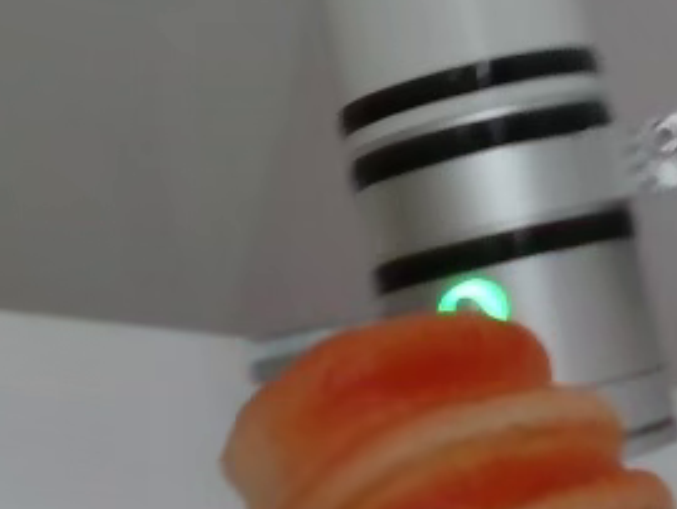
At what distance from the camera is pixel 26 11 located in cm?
119.3

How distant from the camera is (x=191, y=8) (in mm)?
1214

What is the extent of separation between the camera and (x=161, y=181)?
1318 mm

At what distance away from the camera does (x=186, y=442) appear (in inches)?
26.33

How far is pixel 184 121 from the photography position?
1283 mm

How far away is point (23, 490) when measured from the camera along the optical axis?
23.95 inches

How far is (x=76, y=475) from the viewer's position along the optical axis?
626mm

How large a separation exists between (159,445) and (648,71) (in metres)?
0.403

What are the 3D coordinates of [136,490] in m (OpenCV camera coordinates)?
(-0.083, 0.097, 0.628)

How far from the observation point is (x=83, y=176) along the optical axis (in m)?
1.290

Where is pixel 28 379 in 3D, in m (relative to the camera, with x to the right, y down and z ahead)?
(-0.139, 0.056, 0.683)

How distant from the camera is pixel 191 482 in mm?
642

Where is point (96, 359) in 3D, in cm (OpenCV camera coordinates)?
(-11.4, 5.0, 71.4)
